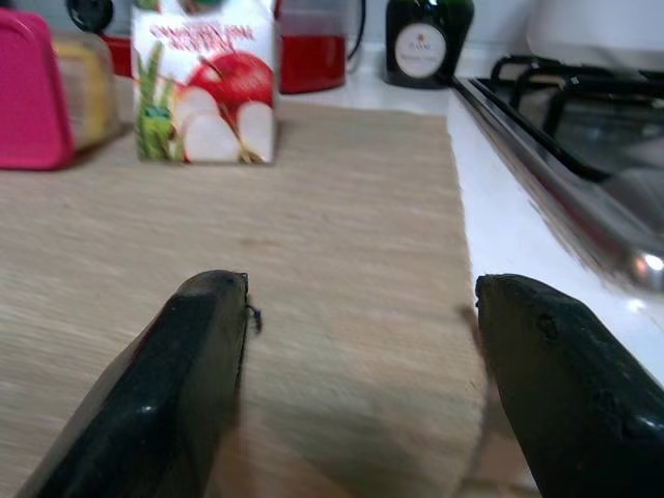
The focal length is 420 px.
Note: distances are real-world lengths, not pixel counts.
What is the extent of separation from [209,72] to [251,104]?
2.3cm

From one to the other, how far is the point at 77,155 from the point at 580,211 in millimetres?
231

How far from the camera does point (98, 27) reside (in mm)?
446

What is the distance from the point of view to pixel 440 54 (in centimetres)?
47.1

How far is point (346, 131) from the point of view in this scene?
0.282m

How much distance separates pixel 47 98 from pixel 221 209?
89mm

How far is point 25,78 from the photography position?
0.169 m

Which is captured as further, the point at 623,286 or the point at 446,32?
the point at 446,32

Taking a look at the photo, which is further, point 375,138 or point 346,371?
point 375,138

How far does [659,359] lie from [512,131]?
0.688ft

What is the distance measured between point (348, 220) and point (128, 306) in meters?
0.082

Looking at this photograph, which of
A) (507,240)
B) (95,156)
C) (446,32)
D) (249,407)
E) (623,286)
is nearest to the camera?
(249,407)

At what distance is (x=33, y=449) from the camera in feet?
0.279

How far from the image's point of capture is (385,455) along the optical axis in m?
0.082

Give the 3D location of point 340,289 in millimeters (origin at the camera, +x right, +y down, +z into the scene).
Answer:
(3, 13, 118)

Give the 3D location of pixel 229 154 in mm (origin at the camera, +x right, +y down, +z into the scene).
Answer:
(-50, -44, 207)

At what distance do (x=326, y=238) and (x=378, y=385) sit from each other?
66 mm

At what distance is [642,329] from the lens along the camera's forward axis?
0.108 meters

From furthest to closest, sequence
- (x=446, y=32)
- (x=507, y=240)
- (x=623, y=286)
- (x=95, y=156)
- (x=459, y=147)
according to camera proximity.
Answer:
1. (x=446, y=32)
2. (x=459, y=147)
3. (x=95, y=156)
4. (x=507, y=240)
5. (x=623, y=286)

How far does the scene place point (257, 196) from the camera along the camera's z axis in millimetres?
175

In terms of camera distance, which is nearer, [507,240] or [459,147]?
[507,240]

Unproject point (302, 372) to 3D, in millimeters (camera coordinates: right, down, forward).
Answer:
(-6, 28, 92)

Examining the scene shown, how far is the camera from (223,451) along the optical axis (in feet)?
0.281
